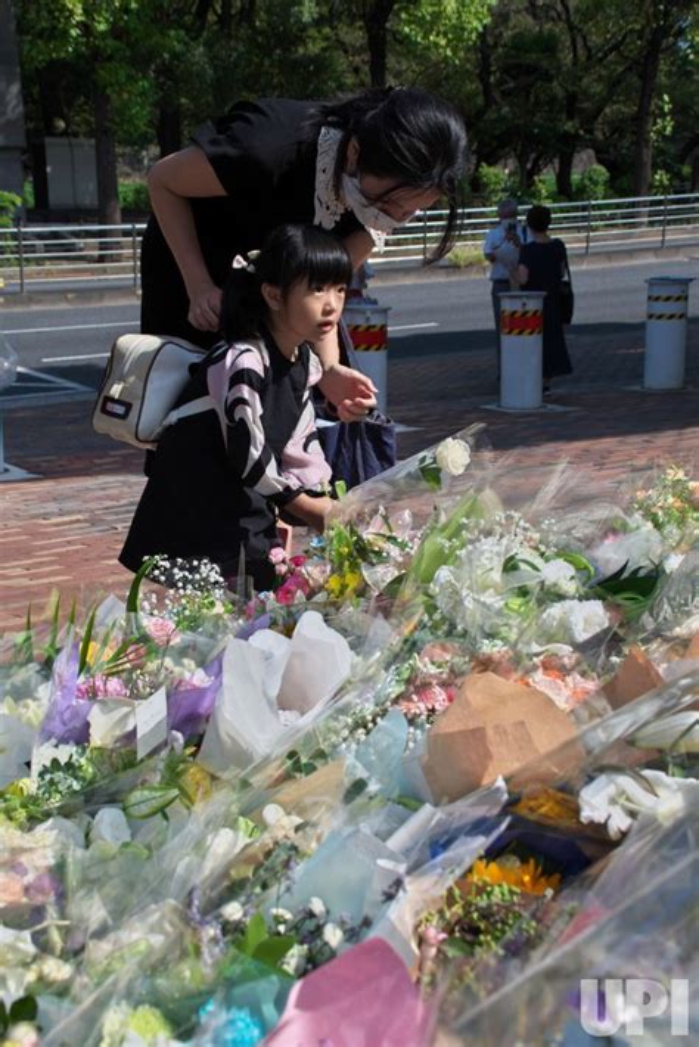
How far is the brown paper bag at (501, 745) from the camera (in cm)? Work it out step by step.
Edges: (425, 752), (579, 753)
Real span ≈ 19.8 cm
Span in pixels = sqrt((579 - 425)^2 + (753 - 752)^2) = 154 px
Focal length ≈ 1390 px
Depth = focal length * real span / span in pixels = 1390 * 19.8 / 154 = 178.7 cm
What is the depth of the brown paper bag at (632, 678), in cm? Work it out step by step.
Edges: (603, 693), (655, 665)
Real span ≈ 8.4 cm
Span in pixels = sqrt((655 - 603)^2 + (693 - 665)^2) = 59 px
Depth = focal length * real span / span in pixels = 1390 * 8.4 / 59 = 197.9 cm
